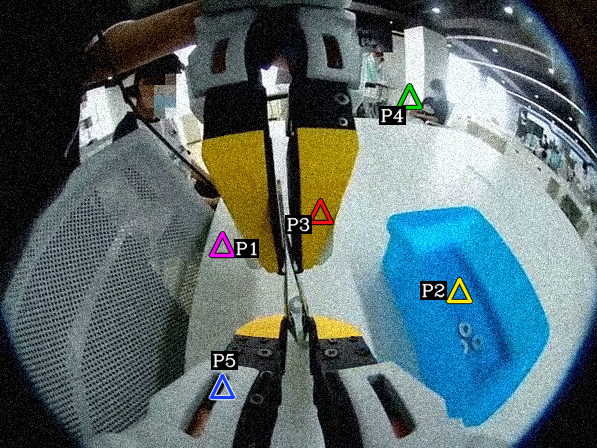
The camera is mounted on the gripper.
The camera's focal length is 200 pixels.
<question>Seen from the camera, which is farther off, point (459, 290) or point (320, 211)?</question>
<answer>Point (459, 290) is the more distant one.</answer>
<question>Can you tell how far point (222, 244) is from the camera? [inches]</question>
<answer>I'd estimate 8.1 inches.</answer>
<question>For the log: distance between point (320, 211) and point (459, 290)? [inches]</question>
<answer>Somewhere around 7.0 inches.</answer>
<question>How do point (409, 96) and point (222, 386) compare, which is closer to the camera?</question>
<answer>Closer: point (222, 386)</answer>
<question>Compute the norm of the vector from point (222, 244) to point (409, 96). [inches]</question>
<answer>About 146.0 inches.</answer>
